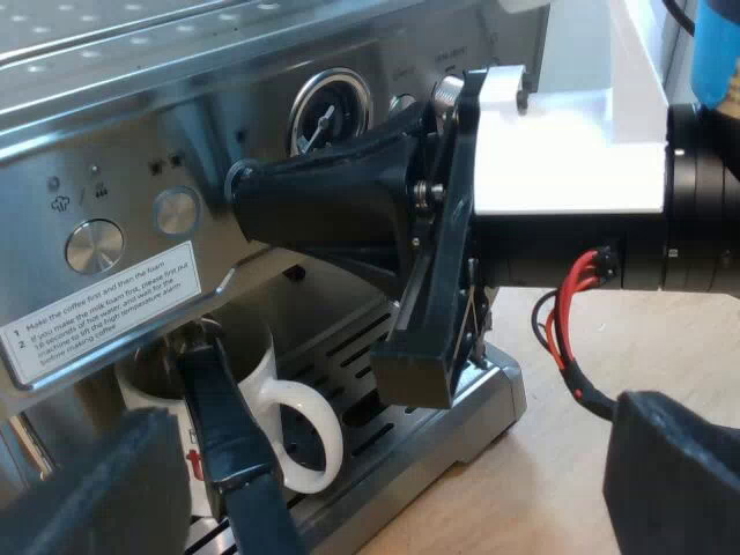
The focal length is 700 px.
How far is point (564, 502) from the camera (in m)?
0.472
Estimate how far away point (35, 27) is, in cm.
24.3
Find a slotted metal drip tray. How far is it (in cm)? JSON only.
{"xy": [491, 399], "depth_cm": 48.1}
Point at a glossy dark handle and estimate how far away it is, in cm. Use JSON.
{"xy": [231, 451], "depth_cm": 25.4}
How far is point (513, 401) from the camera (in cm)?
49.9
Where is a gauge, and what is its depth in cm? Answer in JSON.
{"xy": [330, 110], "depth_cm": 27.8}
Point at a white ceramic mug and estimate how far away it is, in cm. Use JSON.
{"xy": [264, 372], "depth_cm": 36.1}
